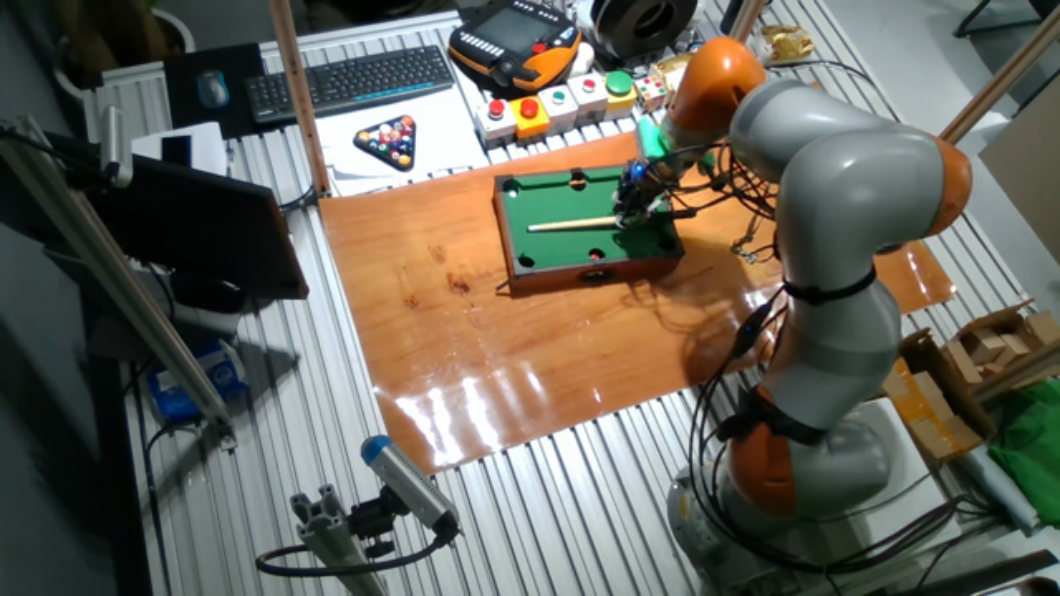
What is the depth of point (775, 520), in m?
0.982
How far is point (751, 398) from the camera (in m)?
0.991
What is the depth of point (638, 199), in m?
1.408
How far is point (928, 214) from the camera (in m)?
0.819
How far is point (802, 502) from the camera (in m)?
0.957
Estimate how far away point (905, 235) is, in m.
0.836
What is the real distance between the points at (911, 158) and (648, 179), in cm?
57.8
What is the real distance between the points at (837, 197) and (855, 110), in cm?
20.3
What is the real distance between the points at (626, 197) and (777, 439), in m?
0.663
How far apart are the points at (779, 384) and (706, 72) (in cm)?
48.9
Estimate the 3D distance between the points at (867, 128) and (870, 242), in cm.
16.7
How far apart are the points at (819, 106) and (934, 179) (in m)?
0.197
